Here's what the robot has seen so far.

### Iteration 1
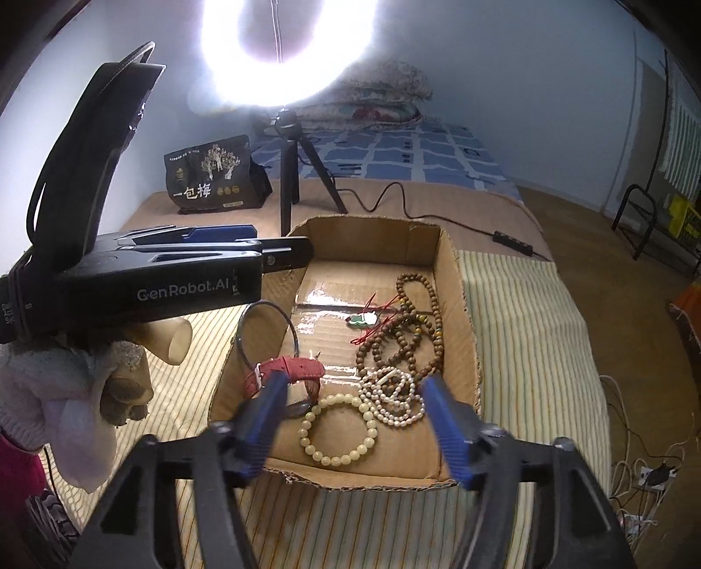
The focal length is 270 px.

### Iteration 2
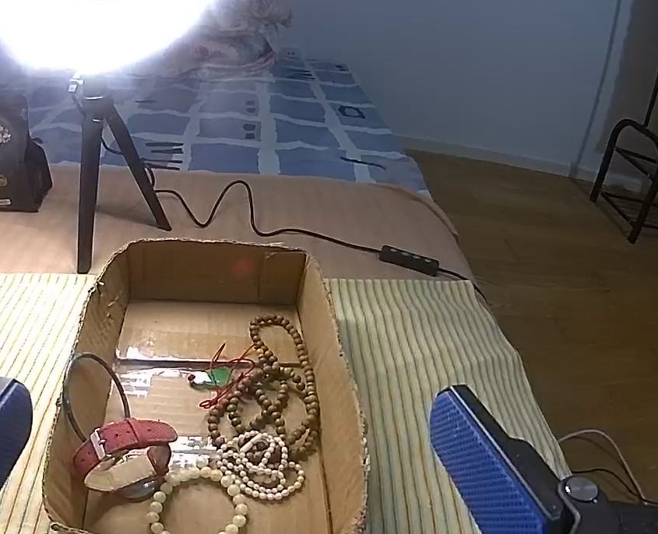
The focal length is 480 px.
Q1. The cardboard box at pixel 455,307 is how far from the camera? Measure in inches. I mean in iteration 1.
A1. 8.5 in

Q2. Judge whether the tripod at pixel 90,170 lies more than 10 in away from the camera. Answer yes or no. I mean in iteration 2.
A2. yes

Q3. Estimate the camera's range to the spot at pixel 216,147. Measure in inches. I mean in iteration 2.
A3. 29.6 in

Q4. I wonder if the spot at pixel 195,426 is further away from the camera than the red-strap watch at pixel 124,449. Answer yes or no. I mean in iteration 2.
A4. yes

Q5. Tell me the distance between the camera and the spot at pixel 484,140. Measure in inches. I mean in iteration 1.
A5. 46.6 in

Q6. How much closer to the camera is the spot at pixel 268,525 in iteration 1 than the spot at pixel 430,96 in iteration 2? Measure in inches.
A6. 63.6 in

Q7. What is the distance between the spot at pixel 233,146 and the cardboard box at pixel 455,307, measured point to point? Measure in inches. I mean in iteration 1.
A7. 17.2 in

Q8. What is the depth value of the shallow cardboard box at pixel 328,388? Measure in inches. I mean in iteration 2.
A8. 12.6 in

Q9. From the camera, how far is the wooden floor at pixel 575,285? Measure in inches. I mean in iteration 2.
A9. 47.2 in

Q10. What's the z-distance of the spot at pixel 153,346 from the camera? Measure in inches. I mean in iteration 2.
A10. 13.8 in

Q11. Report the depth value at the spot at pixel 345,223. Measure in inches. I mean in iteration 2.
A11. 22.8 in

